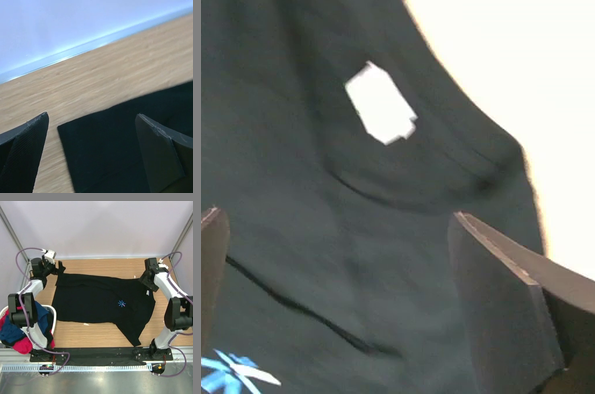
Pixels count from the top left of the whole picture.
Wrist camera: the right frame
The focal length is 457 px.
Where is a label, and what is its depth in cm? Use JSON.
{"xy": [379, 104], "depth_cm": 23.8}
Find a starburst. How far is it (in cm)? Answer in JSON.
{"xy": [236, 373], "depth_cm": 29.4}
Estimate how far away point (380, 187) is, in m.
0.251
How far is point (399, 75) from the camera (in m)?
0.233
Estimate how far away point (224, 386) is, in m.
0.298
